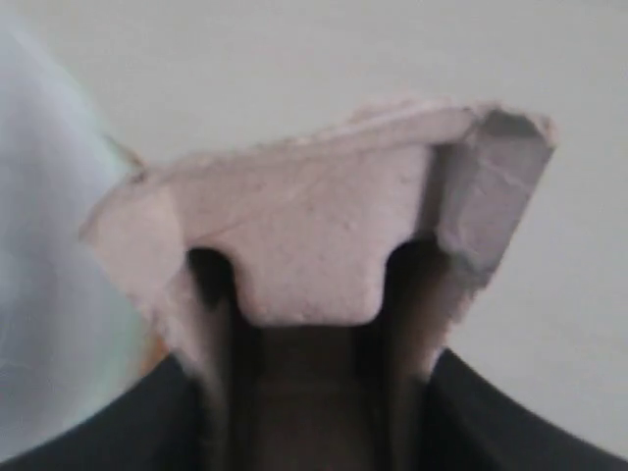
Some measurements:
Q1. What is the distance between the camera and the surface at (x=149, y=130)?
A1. Approx. 0.347 metres

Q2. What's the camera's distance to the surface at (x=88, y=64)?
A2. Approx. 0.349 metres

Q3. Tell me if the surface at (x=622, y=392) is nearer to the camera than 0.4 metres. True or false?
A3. True

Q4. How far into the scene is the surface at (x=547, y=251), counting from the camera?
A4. Approx. 0.357 metres

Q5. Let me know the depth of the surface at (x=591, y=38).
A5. Approx. 0.395 metres

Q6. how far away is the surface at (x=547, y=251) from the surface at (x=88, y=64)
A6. Approx. 0.358 metres

